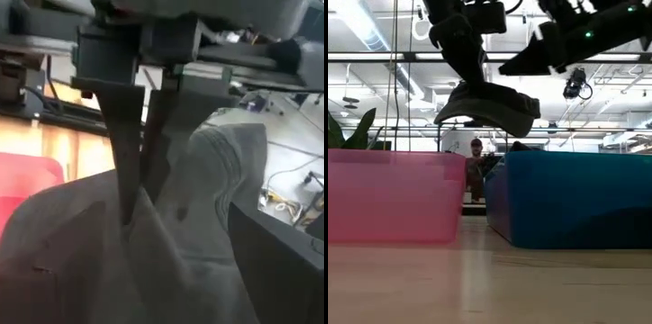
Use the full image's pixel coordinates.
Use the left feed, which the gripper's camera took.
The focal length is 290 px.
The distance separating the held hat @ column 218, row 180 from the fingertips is six centimetres.
